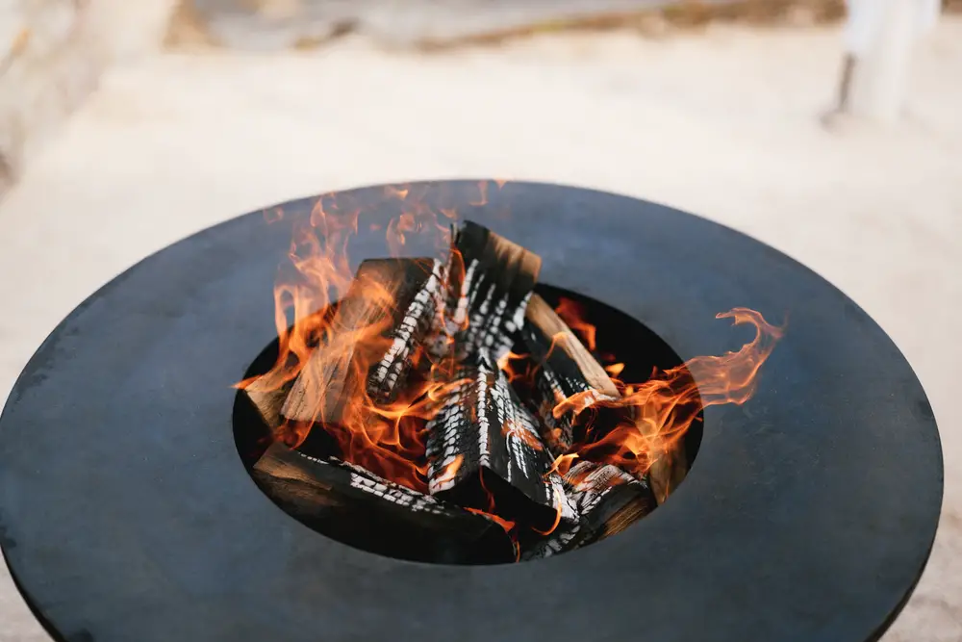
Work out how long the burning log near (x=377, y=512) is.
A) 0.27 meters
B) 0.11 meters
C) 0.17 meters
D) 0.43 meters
A)
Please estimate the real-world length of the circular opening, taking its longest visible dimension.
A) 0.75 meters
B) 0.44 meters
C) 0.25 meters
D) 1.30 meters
B)
